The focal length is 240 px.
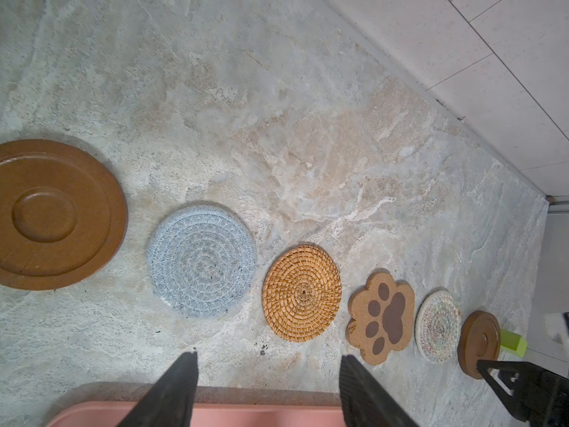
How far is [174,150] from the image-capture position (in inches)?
8.87

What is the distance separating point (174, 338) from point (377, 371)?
0.28 metres

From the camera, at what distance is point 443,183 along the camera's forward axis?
15.72 inches

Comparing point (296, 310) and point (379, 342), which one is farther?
point (379, 342)

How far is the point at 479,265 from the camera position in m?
0.44

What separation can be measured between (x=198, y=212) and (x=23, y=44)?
0.584 feet

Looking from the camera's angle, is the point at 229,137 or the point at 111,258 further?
the point at 229,137

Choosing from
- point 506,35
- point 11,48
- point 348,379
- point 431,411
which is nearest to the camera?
point 348,379

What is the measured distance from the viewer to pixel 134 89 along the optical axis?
212 mm

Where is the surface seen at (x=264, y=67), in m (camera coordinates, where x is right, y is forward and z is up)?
(-0.023, 0.268, 0.150)

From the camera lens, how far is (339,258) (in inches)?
12.09

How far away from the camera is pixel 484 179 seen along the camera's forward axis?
0.45 m

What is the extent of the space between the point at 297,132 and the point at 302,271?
152 millimetres

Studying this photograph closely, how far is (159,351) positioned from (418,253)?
1.186ft

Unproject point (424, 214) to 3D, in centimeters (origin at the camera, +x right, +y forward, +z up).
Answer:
(21.2, 37.8, -0.2)

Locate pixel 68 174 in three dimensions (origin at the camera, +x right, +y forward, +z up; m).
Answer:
(-0.172, 0.181, 0.029)

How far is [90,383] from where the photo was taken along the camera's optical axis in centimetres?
19.0

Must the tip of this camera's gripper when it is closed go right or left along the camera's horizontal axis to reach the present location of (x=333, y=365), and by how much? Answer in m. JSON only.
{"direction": "right", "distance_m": 0.067}

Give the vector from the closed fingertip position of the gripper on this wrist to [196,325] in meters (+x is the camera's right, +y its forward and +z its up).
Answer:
(-0.083, 0.137, -0.051)

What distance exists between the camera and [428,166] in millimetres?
384

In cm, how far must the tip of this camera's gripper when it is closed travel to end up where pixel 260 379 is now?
20.3

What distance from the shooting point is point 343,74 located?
0.32m

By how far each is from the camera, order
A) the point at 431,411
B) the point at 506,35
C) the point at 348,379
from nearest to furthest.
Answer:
the point at 348,379 → the point at 506,35 → the point at 431,411

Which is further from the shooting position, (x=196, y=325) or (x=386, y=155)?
(x=386, y=155)

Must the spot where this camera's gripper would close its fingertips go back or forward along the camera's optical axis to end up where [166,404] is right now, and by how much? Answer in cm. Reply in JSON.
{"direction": "back", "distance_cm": 3.2}

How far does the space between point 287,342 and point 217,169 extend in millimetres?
198

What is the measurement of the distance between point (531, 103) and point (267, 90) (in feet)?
1.32
